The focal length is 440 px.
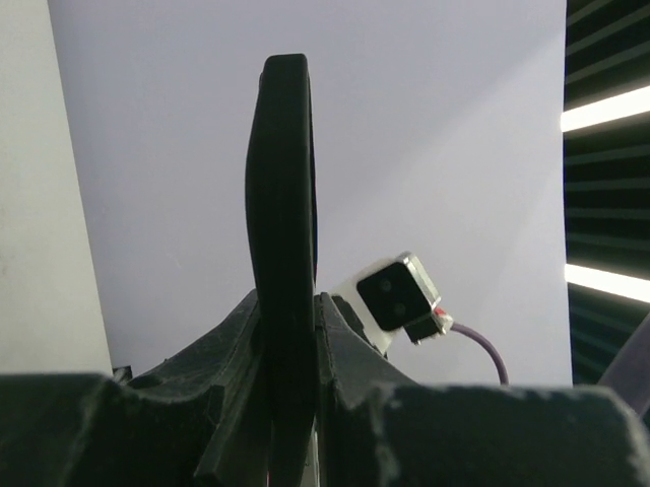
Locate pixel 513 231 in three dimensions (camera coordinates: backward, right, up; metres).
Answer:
(-0.890, 0.375, 0.023)

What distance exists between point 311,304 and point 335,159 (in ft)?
2.418

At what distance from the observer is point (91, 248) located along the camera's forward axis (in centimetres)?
74.3

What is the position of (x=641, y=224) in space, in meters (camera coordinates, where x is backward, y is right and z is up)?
(-1.900, 1.342, 0.079)

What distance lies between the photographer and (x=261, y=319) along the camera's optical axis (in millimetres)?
103

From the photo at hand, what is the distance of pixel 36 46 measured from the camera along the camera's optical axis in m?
0.612

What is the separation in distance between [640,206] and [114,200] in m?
2.020

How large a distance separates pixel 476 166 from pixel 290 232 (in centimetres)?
84.8

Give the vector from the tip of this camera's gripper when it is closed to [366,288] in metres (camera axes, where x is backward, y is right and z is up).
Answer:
(-0.152, 0.039, -0.012)

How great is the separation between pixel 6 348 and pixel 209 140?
454 millimetres

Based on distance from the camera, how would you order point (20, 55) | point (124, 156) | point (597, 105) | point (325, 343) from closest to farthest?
point (325, 343) → point (20, 55) → point (124, 156) → point (597, 105)

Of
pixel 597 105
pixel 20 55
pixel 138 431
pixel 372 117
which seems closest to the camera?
pixel 138 431

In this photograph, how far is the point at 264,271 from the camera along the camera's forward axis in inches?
3.53

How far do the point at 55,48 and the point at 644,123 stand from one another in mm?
1903

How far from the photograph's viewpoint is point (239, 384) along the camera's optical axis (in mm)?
78

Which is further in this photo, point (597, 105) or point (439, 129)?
point (597, 105)

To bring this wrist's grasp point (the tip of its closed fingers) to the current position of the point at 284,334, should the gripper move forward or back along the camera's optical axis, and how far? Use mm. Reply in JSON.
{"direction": "back", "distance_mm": 53}

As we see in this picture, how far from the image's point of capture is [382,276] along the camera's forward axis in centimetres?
29.5

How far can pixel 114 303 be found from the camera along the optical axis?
0.757 metres

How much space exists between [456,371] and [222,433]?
36.73 inches

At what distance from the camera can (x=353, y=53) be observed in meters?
0.803

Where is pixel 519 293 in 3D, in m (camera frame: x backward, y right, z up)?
(-0.902, 0.393, -0.102)

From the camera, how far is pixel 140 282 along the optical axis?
76.3cm

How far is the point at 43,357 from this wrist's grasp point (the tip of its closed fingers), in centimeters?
51.7

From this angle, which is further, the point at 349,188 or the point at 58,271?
the point at 349,188

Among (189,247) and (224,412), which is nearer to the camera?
(224,412)

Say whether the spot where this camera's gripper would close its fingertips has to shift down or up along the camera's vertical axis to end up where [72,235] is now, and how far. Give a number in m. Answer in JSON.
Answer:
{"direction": "up", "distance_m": 0.030}
